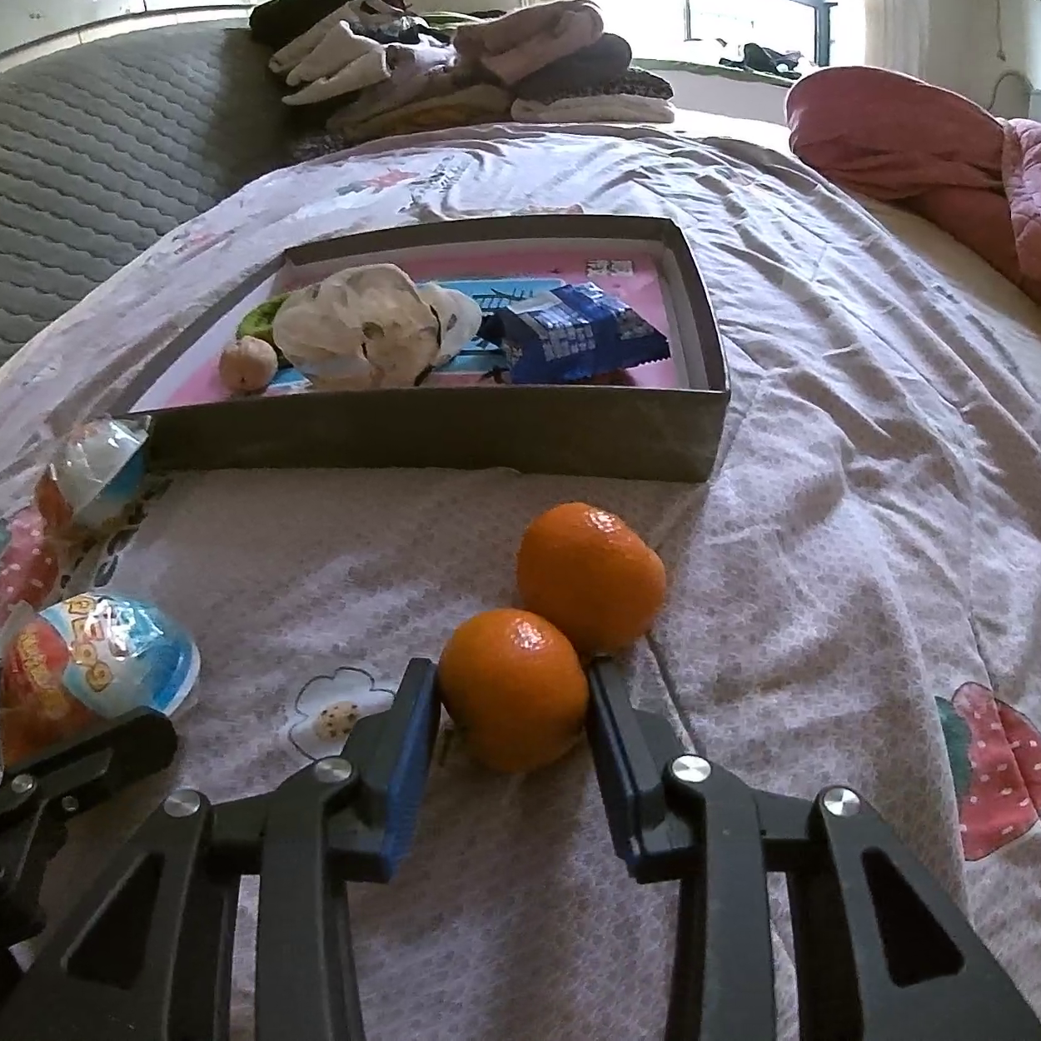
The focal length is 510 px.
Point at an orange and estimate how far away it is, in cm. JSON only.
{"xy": [511, 678], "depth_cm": 10.2}
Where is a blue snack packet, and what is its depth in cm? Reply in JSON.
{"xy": [571, 332], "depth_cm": 18.4}
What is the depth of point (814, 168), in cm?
52.2
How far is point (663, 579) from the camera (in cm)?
12.6
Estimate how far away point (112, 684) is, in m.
0.100
